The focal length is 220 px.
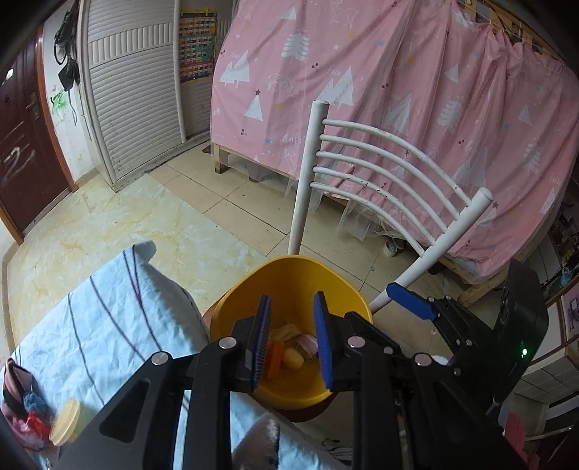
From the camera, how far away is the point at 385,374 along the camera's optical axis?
57 mm

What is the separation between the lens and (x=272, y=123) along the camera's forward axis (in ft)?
3.48

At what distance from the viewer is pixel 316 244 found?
1.24 metres

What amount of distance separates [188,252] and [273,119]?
845 millimetres

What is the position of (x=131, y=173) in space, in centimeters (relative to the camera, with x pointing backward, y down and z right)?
(-137.3, -58.7, -126.9)

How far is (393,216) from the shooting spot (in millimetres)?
991

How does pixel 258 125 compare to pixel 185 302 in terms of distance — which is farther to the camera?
pixel 258 125

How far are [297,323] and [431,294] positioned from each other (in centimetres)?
104.3

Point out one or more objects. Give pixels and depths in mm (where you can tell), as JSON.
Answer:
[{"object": "yellow-lidded cup", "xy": [65, 421]}, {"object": "pink curtain", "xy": [361, 72], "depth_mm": 730}, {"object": "yellow bin", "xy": [289, 278], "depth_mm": 412}, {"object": "light blue striped cloth", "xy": [108, 307], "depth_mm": 167}]

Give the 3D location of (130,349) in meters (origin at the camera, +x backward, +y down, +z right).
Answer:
(-0.149, 0.095, -0.148)

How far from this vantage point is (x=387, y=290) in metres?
0.21

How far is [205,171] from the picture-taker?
1.56 m

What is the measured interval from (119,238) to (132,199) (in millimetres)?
372

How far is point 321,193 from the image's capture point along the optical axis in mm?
1145

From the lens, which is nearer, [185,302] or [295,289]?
[185,302]

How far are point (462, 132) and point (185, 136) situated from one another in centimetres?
203.0

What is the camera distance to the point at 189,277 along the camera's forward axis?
1022 millimetres

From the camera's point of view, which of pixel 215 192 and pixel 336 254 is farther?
pixel 215 192
